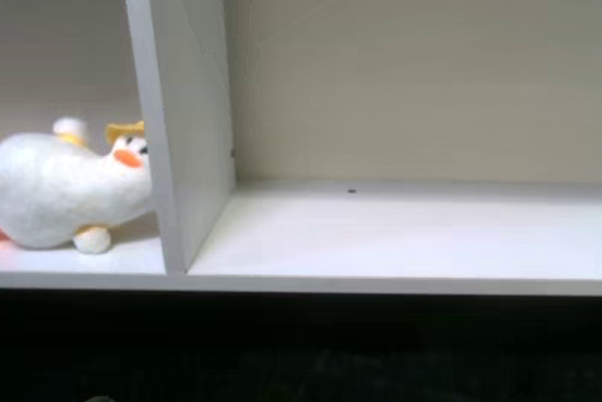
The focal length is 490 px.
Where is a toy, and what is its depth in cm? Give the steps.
Location: (65, 192)
Edges: (26, 247), (28, 134)
Span in pixels = sqrt((28 - 26)**2 + (247 - 134)**2) = 113 px
True span ~ 7.8 cm
Distance = focal length * true span / span in pixels = 490 * 7.8 / 113 = 33.8 cm
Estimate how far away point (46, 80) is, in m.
0.43
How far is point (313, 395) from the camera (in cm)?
35.2
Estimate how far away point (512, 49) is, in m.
0.43
